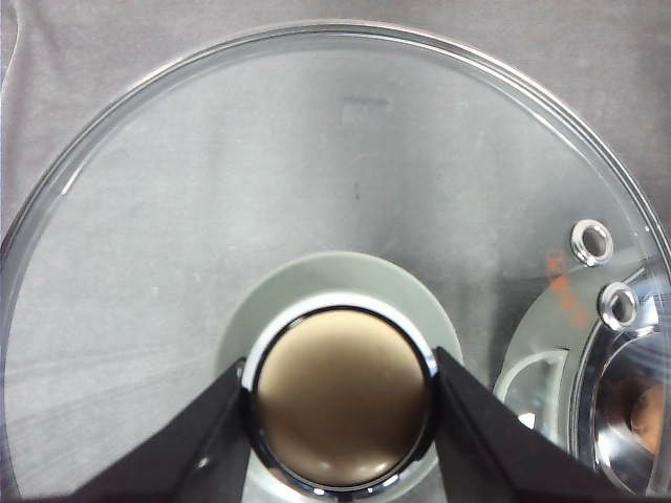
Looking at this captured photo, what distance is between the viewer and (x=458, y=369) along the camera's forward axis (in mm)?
112

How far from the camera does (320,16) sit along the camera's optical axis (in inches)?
18.25

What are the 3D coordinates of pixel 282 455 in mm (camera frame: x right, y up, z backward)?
(-14, -44, -104)

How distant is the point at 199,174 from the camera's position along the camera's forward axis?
0.447 meters

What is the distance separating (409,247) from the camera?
441 millimetres

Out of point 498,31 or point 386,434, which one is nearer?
point 386,434

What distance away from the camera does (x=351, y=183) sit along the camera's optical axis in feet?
1.497

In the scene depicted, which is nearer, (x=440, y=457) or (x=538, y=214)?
(x=440, y=457)

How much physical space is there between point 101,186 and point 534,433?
0.447m

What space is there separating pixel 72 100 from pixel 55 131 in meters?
0.034

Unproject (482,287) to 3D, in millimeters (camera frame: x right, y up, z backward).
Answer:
(119, -33, -423)

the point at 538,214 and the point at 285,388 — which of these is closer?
the point at 285,388

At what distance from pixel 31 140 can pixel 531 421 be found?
18.61 inches

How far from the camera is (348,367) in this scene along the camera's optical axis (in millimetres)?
106

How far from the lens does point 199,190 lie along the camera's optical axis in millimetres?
445

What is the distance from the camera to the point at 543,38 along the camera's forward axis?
0.449 metres

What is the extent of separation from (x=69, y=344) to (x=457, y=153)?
1.275 ft

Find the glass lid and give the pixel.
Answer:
[336, 169]
